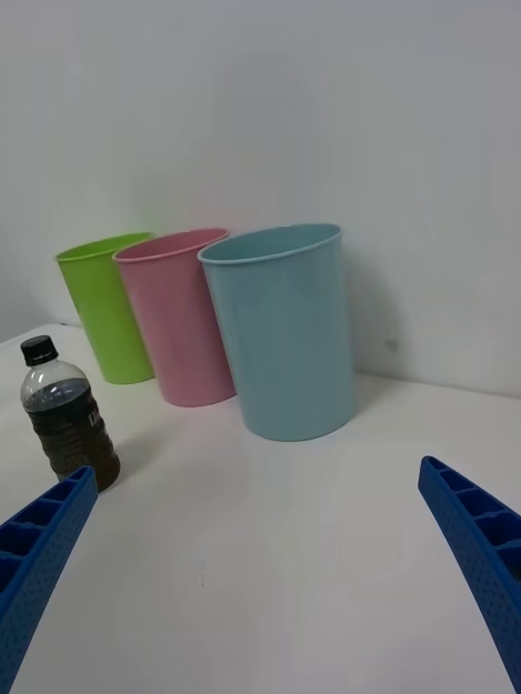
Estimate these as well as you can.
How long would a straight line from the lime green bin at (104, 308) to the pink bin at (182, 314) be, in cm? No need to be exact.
About 18 centimetres.
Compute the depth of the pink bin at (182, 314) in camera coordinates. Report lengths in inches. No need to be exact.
Looks like 22 inches.
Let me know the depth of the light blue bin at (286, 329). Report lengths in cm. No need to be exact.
I'd estimate 46 centimetres.
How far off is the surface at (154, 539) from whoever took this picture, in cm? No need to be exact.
It's about 41 centimetres away.
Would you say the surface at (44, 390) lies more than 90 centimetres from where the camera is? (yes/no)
no
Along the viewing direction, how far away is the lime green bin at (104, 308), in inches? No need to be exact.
Around 26 inches.
